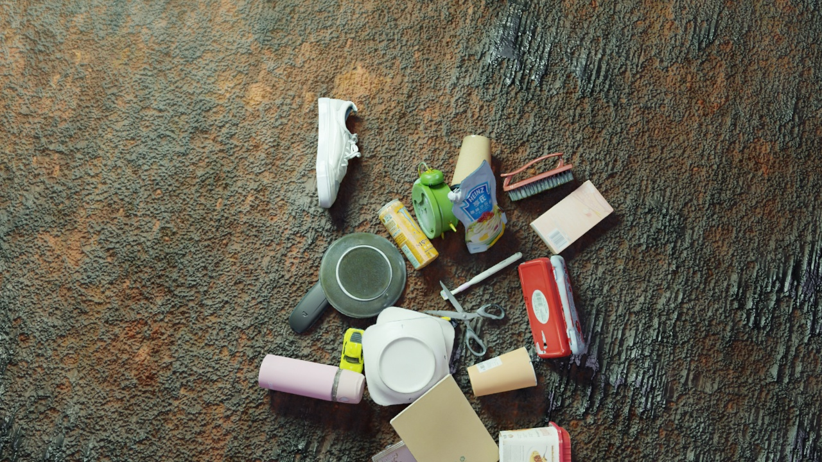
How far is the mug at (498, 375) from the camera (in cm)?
116.4
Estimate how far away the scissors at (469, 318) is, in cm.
118.7
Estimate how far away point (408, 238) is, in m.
1.180
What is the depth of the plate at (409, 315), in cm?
117.3
